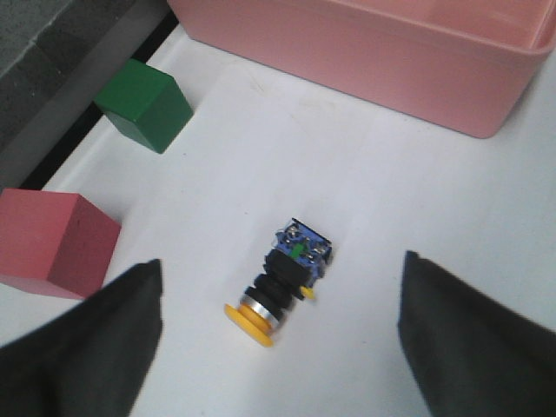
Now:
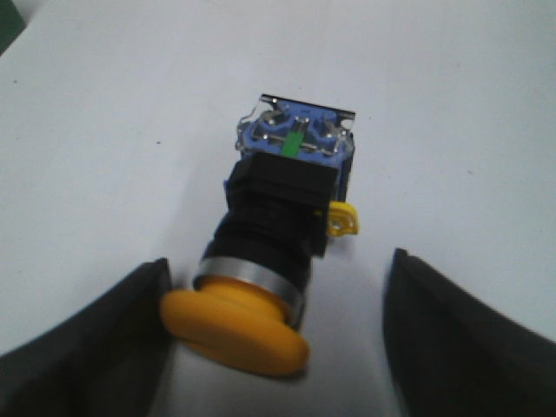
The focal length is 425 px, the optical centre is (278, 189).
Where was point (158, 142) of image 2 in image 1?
[245, 213]
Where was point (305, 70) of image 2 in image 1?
[334, 185]
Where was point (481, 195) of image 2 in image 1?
[394, 291]
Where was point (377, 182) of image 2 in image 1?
[345, 268]
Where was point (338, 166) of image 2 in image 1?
[312, 269]
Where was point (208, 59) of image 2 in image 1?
[284, 163]
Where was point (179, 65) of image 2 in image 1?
[268, 164]
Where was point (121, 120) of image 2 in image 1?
[231, 194]
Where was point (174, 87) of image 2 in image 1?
[261, 178]
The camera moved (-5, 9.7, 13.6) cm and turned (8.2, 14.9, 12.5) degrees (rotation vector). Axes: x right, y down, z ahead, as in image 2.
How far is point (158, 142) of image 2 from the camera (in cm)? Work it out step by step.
Match in image 1: (245, 213)
Lens distortion: small
Corrected for the turn = (245, 213) rotated by (-8.2, -14.9, -12.5) degrees = (141, 298)
Disparity in y = 298 − 142 = 156 px
Pixels from centre = 298 − 189 = 109 px
Depth = (focal length × move down − pixels from centre × move ahead) / disparity = (425 × 9.7 − 109 × 13.6) / 156 = (4122.5 − 1482.4) / 156 = 2640.1 / 156 = 16.9 cm
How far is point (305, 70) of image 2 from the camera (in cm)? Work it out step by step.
Match in image 1: (334, 185)
Lens distortion: small
Corrected for the turn = (334, 185) rotated by (-8.2, -14.9, -12.5) degrees = (228, 246)
Disparity in y = 246 − 70 = 176 px
Pixels from centre = 246 − 189 = 57 px
Depth = (focal length × move down − pixels from centre × move ahead) / disparity = (425 × 9.7 − 57 × 13.6) / 176 = (4122.5 − 775.2) / 176 = 3347.3 / 176 = 19.0 cm
